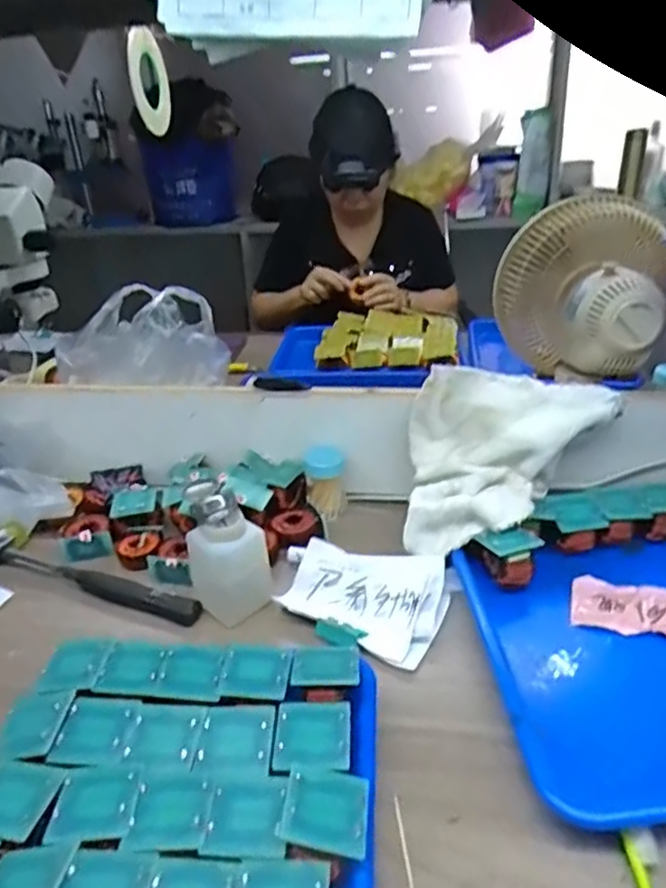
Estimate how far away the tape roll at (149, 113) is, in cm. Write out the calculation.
Edges: (136, 25), (161, 137)
Real size ≈ 16.9 cm
Size in the image = √((161 − 136)² + (137 − 25)²) = 115 px
Focal length ≈ 610 px
Distance from the camera = focal length × real size / size in the image = 610 × 16.9 / 115 = 89.6 cm
